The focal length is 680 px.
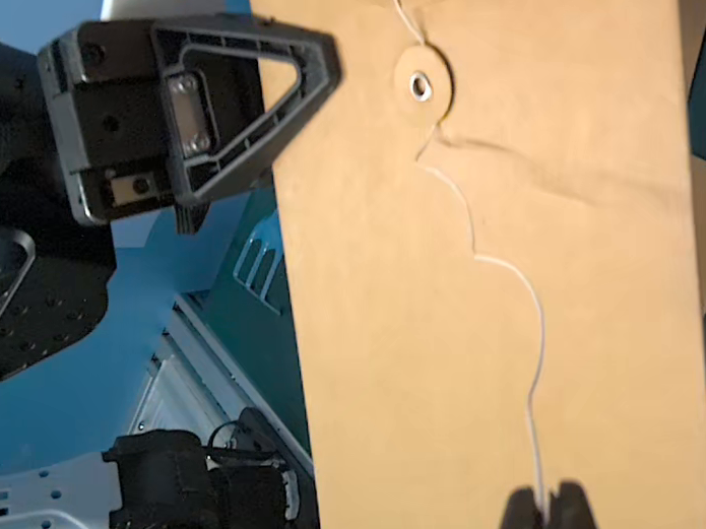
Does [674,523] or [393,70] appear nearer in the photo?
[674,523]

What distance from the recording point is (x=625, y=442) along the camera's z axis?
17.9 centimetres

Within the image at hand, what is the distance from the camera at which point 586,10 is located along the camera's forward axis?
6.12 inches

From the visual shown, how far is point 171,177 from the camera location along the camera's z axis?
0.285 meters

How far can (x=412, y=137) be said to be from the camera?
0.213 metres

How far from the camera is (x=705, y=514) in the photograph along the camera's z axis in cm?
16.7

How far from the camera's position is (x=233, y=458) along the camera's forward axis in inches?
25.33

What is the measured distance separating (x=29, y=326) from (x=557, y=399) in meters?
0.286

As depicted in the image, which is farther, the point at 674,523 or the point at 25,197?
the point at 25,197

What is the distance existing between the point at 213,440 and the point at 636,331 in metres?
0.579

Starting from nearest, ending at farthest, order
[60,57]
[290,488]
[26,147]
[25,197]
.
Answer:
[60,57] < [26,147] < [25,197] < [290,488]

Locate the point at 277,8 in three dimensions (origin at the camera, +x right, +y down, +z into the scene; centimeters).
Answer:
(-2.5, -8.6, 25.0)

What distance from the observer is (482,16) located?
180 mm

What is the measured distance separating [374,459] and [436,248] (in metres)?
0.086

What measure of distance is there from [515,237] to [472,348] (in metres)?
0.040

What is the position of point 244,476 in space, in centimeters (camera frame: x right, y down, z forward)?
(-7.6, 15.2, 62.3)

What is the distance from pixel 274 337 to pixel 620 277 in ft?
1.940

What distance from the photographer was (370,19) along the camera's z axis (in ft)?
0.704

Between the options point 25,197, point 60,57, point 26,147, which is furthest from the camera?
point 25,197

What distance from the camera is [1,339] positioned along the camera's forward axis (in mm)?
393

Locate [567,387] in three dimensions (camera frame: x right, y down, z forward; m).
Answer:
(0.061, 0.032, 0.190)

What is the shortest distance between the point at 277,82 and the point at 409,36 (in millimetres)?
67

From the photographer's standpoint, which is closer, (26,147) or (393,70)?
(393,70)
